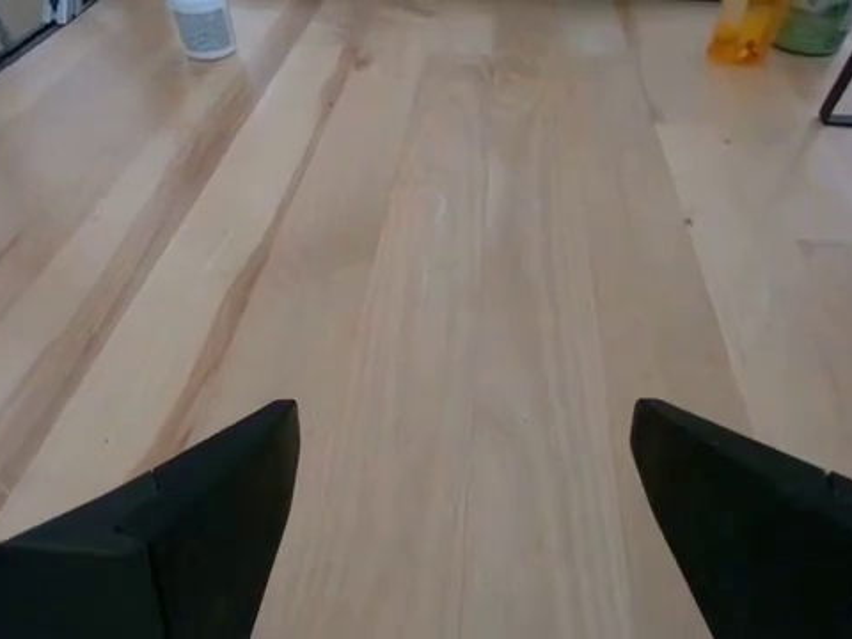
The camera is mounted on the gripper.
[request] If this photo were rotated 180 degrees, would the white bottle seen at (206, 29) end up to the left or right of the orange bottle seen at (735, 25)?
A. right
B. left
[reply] A.
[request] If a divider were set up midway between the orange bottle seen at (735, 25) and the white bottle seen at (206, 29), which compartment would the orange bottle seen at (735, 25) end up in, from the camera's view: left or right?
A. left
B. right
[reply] B.
